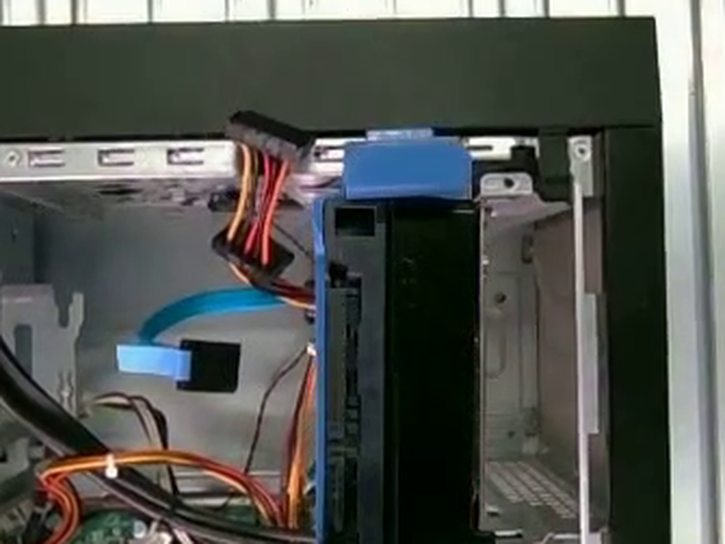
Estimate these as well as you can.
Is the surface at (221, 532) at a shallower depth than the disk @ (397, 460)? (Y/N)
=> N
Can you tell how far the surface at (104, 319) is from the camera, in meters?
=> 0.43
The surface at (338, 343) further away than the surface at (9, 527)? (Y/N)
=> N
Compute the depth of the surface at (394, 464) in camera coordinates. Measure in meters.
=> 0.13
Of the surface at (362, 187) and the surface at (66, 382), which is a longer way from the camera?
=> surface at (66, 382)
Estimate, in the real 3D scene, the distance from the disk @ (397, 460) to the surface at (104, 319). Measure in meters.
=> 0.34
